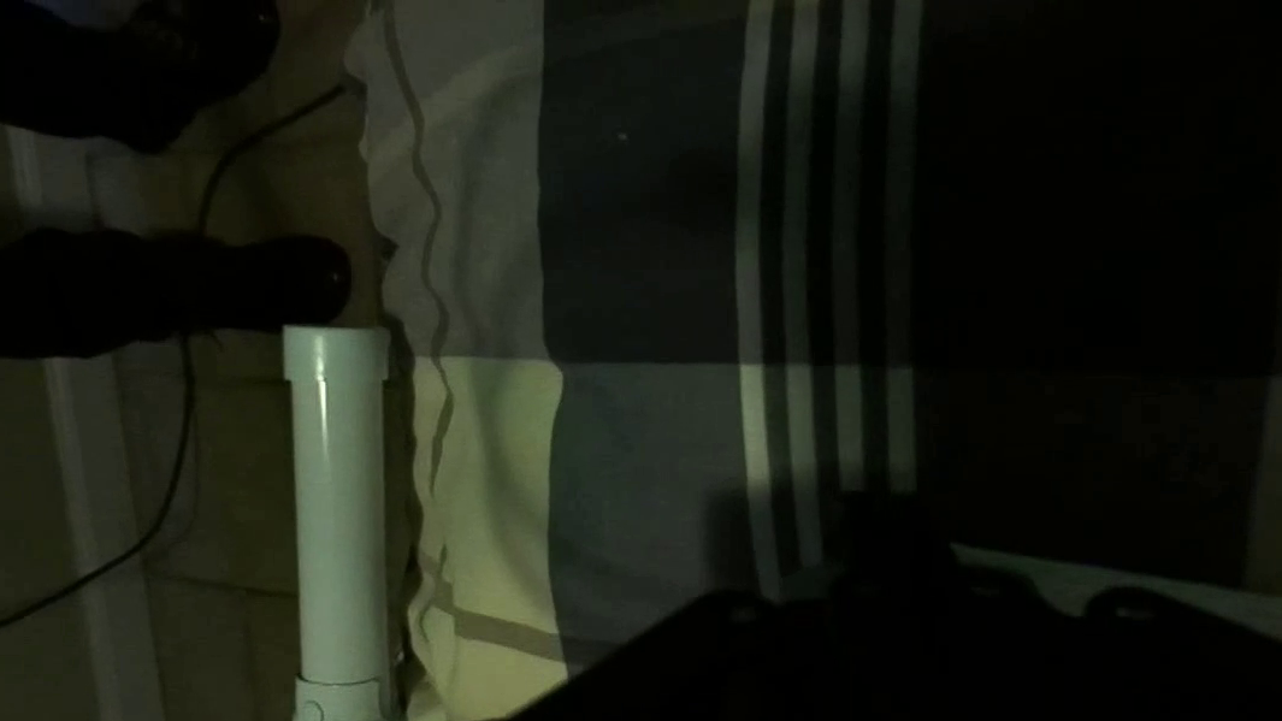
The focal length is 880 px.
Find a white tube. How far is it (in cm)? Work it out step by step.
Position in the image: (335, 356)
Opposite edges: (336, 328), (339, 683)
Span in pixels = √((339 − 336)² + (683 − 328)²) = 355 px
Actual span ≈ 12.1 cm
Depth = focal length × actual span / span in pixels = 880 × 12.1 / 355 = 30.0 cm
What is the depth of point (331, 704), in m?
0.302
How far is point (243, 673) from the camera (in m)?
1.283
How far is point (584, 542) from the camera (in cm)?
21.8
